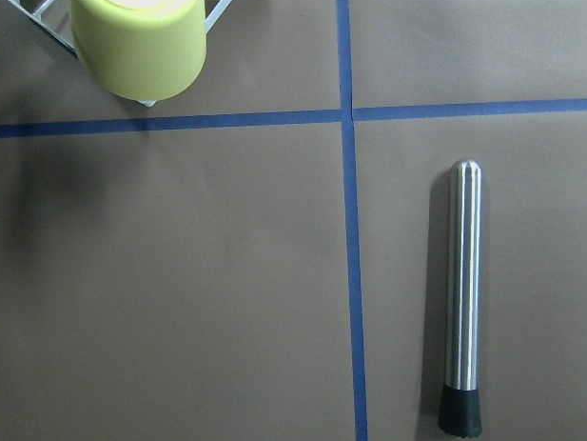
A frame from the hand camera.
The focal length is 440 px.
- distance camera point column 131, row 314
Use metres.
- Roughly 0.348 m.
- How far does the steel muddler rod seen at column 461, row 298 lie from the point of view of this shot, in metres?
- Roughly 0.336 m.
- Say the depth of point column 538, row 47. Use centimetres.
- Roughly 34.9 cm.
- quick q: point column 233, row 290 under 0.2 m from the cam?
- No.
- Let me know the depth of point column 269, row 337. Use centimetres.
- Roughly 35.1 cm.
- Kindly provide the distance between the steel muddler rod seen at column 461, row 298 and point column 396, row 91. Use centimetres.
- Roughly 16.7 cm.
